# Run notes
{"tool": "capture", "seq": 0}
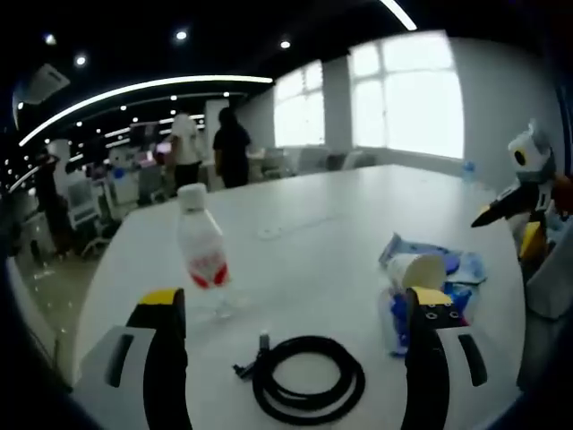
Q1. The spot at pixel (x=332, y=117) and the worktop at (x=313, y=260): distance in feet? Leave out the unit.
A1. 10.4

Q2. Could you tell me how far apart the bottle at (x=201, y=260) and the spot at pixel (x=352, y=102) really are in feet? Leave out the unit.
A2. 10.2

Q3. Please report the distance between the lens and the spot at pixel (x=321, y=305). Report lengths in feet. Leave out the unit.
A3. 0.8

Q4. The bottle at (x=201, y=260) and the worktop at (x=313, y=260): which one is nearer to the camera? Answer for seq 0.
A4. bottle

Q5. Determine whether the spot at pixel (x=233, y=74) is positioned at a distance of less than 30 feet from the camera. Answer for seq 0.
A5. Yes.

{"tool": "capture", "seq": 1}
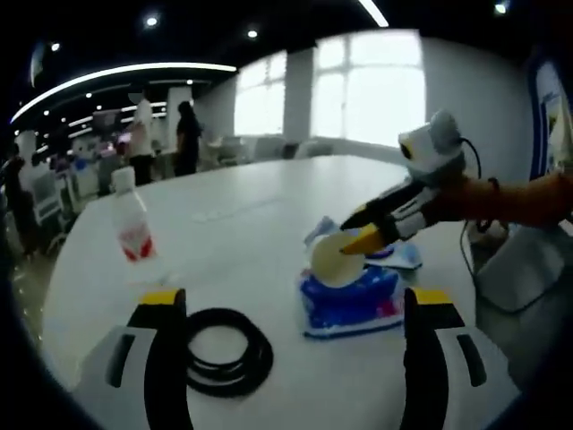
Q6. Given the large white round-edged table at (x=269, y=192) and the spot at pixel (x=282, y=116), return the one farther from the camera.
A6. spot at pixel (x=282, y=116)

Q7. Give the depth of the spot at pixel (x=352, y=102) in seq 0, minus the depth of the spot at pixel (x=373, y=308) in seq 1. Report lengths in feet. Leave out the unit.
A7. 7.7

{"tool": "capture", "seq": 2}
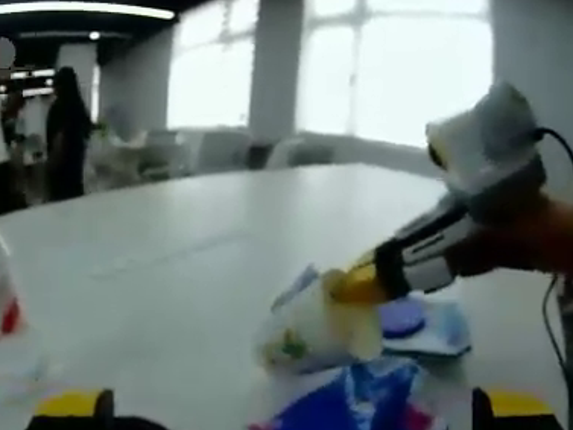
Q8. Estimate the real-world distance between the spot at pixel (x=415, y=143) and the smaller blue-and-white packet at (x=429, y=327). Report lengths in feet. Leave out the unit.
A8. 7.5

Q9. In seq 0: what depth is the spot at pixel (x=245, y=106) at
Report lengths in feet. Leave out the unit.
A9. 18.0

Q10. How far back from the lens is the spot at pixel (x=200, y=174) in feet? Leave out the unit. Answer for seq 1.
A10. 3.0

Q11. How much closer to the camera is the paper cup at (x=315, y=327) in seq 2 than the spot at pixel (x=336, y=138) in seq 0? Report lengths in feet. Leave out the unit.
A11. 9.2

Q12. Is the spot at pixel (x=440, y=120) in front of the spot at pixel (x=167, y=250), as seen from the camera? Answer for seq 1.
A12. Yes.

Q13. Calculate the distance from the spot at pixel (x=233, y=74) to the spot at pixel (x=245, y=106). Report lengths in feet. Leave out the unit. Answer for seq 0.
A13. 7.0

